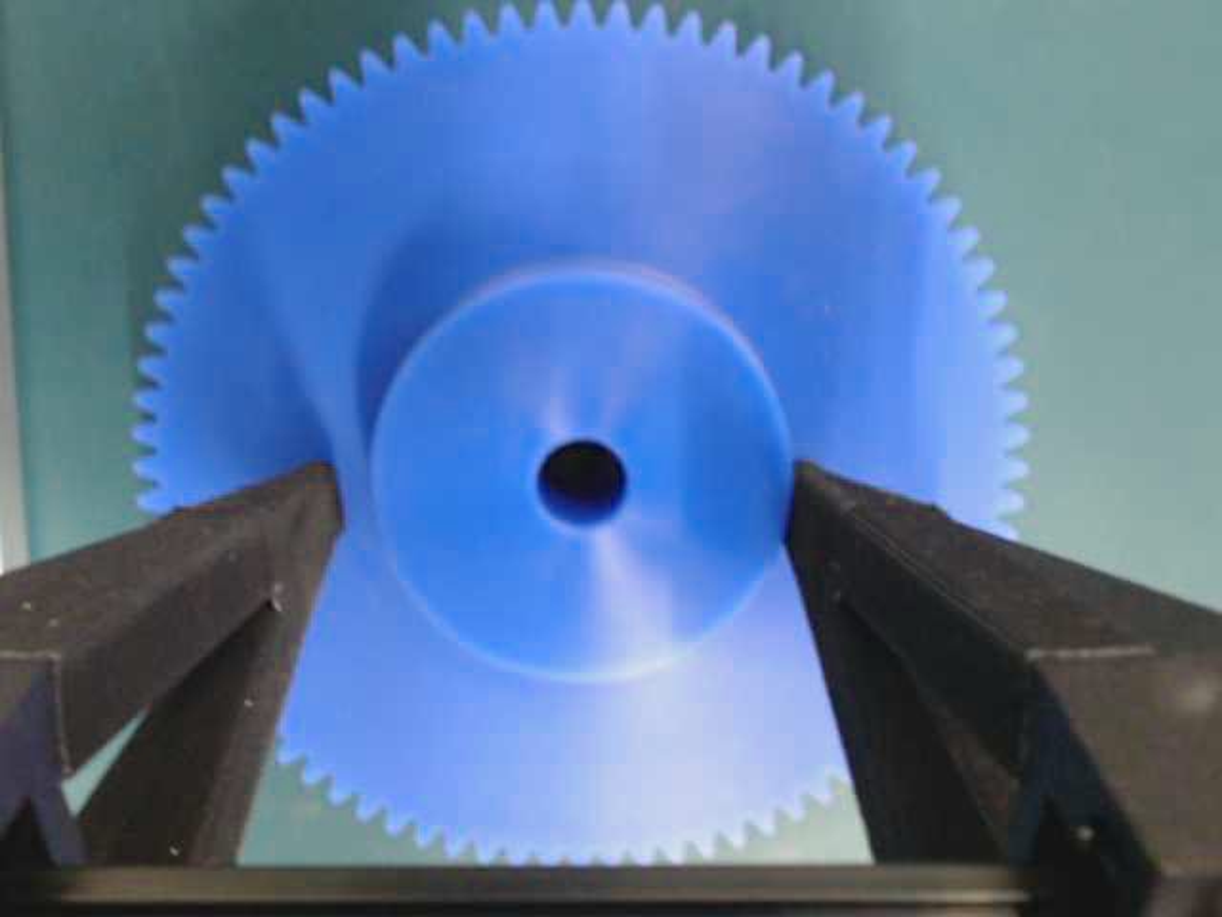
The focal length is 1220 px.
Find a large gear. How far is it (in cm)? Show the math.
Pixel: (617, 239)
Edge pixels: (327, 775), (800, 80)
Span in pixels = sqrt((800 - 327)^2 + (775 - 80)^2) = 841 px
True span ≈ 11.1 cm
Depth = focal length * true span / span in pixels = 1220 * 11.1 / 841 = 16.1 cm
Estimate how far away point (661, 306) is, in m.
0.146
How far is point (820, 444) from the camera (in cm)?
15.7
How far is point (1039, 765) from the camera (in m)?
0.089
